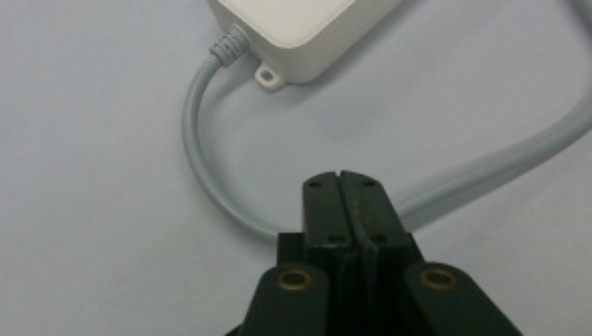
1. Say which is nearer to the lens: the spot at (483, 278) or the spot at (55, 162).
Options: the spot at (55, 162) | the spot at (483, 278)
the spot at (483, 278)
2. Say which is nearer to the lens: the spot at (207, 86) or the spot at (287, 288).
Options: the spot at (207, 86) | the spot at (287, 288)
the spot at (287, 288)
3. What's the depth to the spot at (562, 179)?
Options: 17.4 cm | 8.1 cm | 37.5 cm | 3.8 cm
17.4 cm
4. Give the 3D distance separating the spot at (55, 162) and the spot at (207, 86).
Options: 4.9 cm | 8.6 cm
8.6 cm
